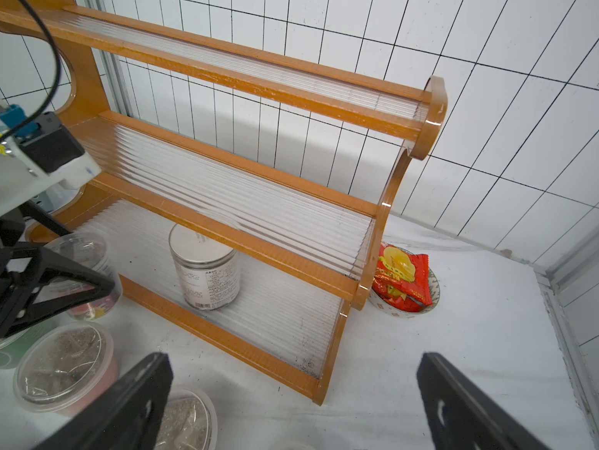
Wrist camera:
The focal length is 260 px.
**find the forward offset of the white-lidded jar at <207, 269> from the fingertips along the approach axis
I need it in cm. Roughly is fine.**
19 centimetres.

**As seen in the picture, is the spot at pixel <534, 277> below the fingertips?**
No.

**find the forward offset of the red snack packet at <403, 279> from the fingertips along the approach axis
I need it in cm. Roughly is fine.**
25 centimetres.

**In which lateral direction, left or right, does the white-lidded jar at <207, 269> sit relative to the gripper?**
Left.

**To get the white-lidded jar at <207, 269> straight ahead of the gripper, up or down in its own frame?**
Down.

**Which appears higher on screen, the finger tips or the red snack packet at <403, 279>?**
The red snack packet at <403, 279>.

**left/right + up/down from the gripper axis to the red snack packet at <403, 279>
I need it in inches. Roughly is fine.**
6 inches to the right; 6 inches down.

